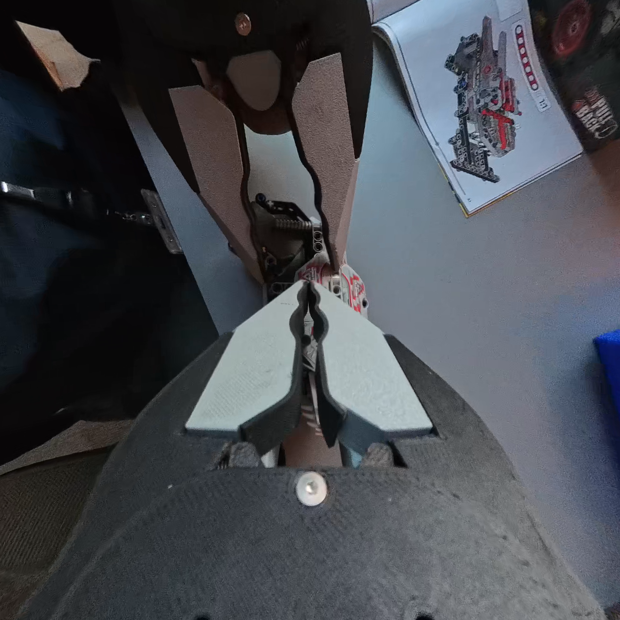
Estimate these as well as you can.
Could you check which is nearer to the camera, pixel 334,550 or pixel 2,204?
pixel 334,550
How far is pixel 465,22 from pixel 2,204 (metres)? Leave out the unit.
0.38
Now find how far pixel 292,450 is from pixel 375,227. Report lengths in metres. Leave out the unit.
0.21
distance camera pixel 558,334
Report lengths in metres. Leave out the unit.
0.24
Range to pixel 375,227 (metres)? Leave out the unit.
0.23
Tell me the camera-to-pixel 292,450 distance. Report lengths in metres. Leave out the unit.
0.23
